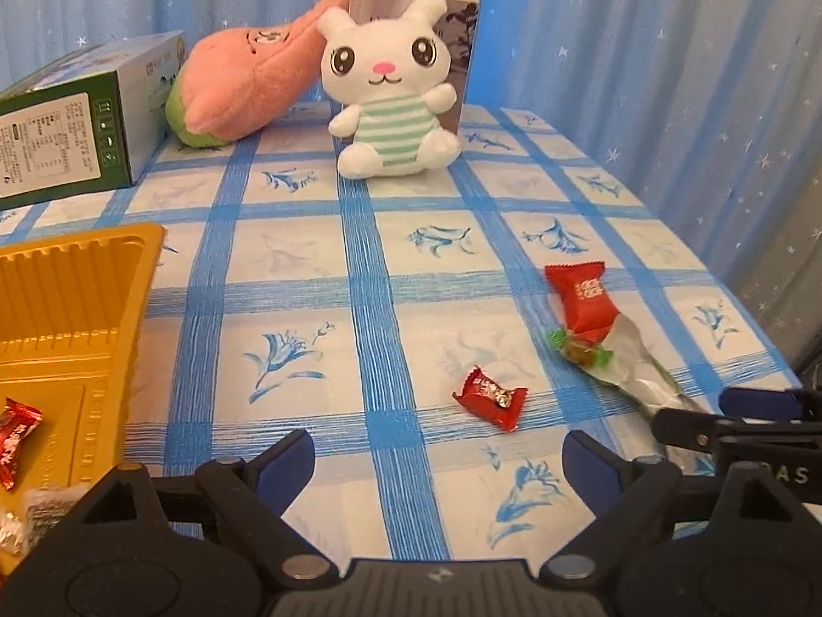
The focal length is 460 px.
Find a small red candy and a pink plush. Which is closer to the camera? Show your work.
Small red candy: at (489, 401), depth ≈ 25.1 cm
Pink plush: at (239, 77), depth ≈ 38.5 cm
Depths: 25.1 < 38.5
Closer: small red candy
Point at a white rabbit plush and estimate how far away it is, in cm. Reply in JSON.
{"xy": [385, 69], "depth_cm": 36.2}
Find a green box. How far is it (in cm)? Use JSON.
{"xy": [84, 124], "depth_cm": 30.8}
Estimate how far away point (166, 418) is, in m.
0.222
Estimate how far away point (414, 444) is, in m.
0.241
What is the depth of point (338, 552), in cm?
19.3
